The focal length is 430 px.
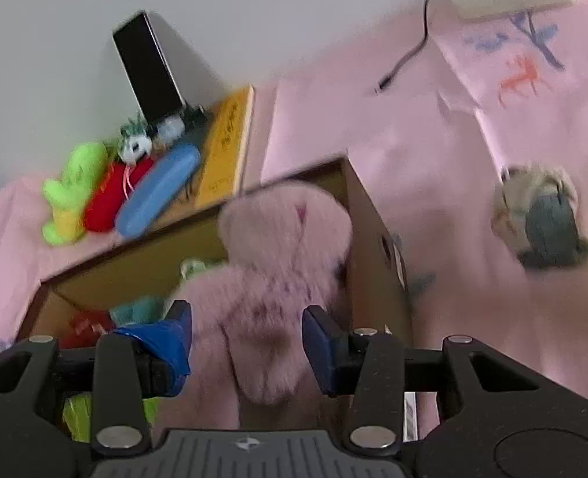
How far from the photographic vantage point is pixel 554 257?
0.736 ft

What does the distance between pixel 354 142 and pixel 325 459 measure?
15.92 inches

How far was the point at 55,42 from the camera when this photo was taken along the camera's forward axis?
1.842 ft

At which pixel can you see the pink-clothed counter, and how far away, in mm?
[541, 153], 298 mm

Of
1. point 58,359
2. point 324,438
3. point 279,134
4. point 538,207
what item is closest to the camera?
point 324,438

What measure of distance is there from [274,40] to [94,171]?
0.361 metres

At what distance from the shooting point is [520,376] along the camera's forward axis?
0.073 metres

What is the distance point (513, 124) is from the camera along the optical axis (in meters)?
0.331

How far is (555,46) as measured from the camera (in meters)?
0.354

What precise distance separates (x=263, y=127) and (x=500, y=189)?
1.157 feet

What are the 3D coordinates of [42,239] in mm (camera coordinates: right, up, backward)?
(-450, -7, -682)

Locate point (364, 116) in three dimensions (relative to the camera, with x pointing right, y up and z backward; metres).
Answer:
(0.079, 0.132, -0.454)

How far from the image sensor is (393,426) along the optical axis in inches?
2.48

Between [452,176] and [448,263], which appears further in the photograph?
[452,176]

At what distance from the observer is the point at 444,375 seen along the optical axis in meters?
0.084

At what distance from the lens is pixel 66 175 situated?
0.641 m

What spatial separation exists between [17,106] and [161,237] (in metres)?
0.574

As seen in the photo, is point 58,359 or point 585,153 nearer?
point 58,359

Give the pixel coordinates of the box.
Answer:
(373, 258)
